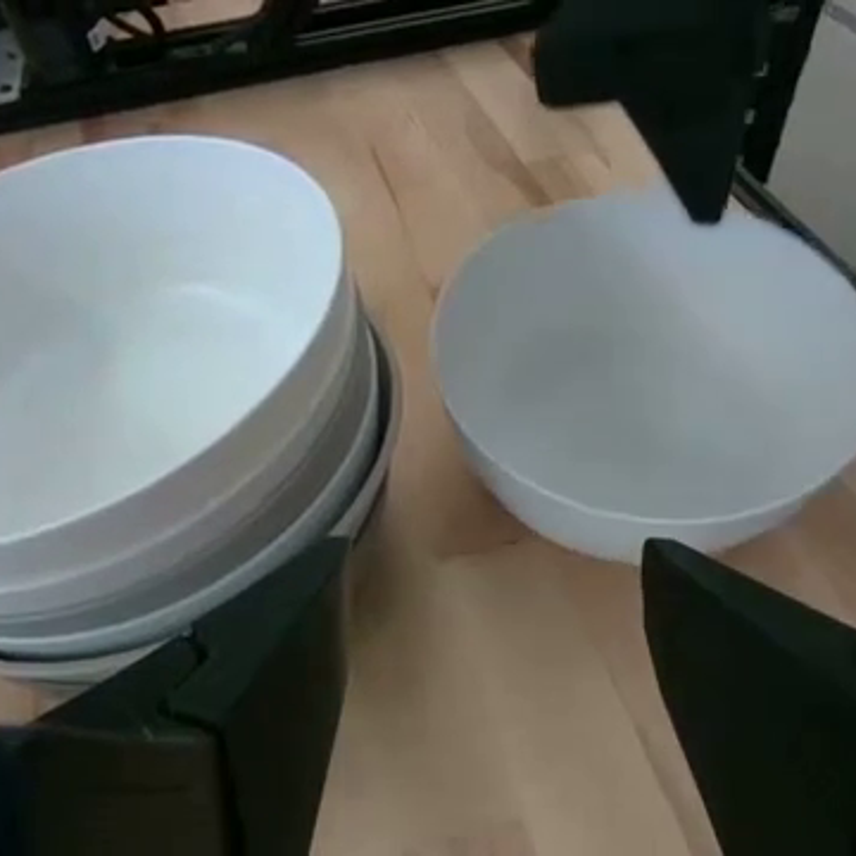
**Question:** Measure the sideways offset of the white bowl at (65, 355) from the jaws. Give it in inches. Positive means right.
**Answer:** -5.5

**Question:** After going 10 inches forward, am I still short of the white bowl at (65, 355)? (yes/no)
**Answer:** No

